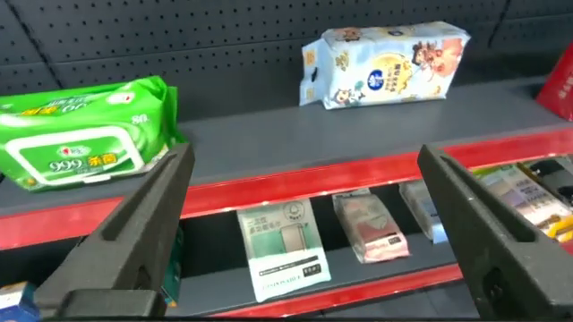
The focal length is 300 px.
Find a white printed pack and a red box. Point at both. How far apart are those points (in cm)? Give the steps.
White printed pack: at (281, 237), depth ≈ 64.6 cm
Red box: at (556, 94), depth ≈ 43.1 cm
Offset in the image plane ≈ 48.2 cm
Depth offset = 64.6 - 43.1 = 21.5 cm
Total distance = √(offset in the image plane² + depth offset²) = √(48.2² + 21.5²) = 52.8 cm
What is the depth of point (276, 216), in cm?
66.5
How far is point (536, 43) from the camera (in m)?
0.641
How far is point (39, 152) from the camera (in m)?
0.295
